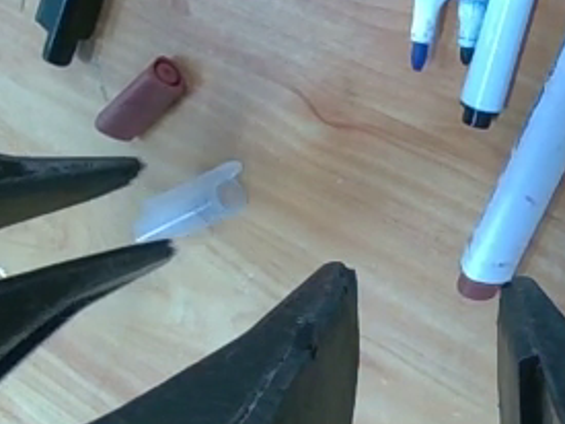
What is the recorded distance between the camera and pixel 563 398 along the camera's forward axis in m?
0.085

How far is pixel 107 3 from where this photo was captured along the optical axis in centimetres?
28.3

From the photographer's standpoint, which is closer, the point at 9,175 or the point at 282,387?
the point at 282,387

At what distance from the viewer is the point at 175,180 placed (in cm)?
28.1

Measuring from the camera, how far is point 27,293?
0.215m

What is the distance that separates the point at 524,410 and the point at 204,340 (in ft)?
0.660

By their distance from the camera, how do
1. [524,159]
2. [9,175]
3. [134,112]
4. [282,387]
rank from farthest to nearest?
1. [134,112]
2. [9,175]
3. [524,159]
4. [282,387]

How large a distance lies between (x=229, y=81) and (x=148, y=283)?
7.8 centimetres

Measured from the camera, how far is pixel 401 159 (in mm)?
224

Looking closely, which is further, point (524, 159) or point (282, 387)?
point (524, 159)

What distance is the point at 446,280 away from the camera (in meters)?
0.224

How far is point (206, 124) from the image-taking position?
267 millimetres

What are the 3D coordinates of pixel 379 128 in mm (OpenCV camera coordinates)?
(25, -21, 227)

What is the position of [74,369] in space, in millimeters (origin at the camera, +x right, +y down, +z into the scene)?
(-71, 56, 336)

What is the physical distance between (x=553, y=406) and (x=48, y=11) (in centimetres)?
23.3

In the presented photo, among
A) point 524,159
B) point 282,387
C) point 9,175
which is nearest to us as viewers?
point 282,387

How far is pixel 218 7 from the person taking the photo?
0.833 ft

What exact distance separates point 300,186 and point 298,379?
0.489 feet

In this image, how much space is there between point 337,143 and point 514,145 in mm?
57

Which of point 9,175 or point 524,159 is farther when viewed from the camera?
point 9,175

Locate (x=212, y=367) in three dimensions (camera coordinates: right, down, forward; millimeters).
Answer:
(-7, 17, 103)

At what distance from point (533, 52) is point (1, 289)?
0.427 feet

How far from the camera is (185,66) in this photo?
0.267m
